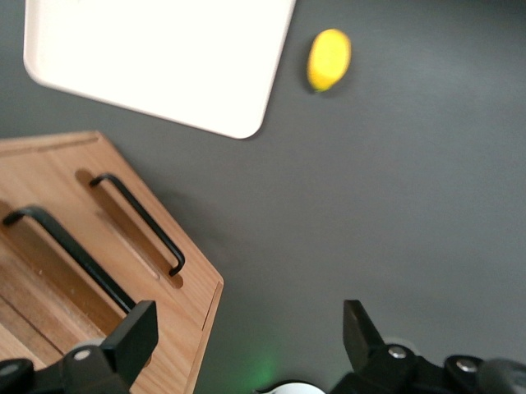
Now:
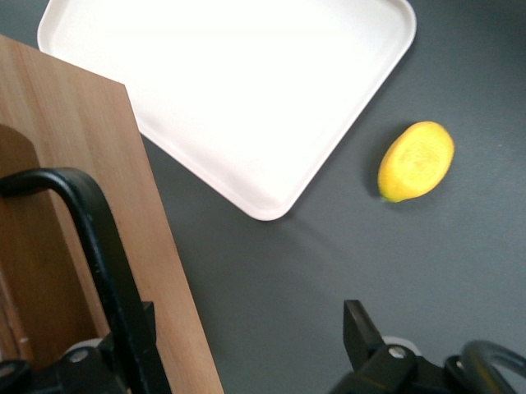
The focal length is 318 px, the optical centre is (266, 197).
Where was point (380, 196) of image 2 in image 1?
[314, 90]
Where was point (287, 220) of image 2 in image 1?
[261, 131]
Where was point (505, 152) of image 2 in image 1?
[381, 33]
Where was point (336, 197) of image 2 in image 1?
[288, 103]
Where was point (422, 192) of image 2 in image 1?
[339, 77]
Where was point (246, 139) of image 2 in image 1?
[213, 85]
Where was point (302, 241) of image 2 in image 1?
[276, 142]
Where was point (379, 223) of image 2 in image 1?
[321, 110]
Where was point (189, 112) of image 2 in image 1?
[166, 80]
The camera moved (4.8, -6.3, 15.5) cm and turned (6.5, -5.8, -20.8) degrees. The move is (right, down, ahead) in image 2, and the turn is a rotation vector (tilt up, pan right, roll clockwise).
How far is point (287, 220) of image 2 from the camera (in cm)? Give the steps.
Match in image 1: (261, 131)
Lens distortion: small
With the camera's turn undone = (261, 131) rotated by (-6.5, 5.8, 20.8) degrees = (310, 175)
Disparity in y = 175 − 220 = -45 px
Pixels from centre = 175 − 197 = -22 px
Depth = (focal length × move down − pixels from centre × move ahead) ÷ disparity = (318 × (-6.3) − (-22) × 15.5) ÷ (-45) = (-2003.4 − (-341)) ÷ (-45) = -1662.4 ÷ (-45) = 36.9 cm
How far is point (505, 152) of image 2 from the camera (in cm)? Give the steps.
Match in image 1: (381, 33)
Lens distortion: small
With the camera's turn undone = (381, 33) rotated by (-6.5, 5.8, 20.8) degrees = (458, 125)
Disparity in x = 458 − 505 = -47 px
Pixels from centre = 458 − 266 = 192 px
Depth = (focal length × move right − pixels from centre × move ahead) ÷ disparity = (318 × 4.8 − 192 × 15.5) ÷ (-47) = (1526.4 − 2976) ÷ (-47) = -1449.6 ÷ (-47) = 30.8 cm
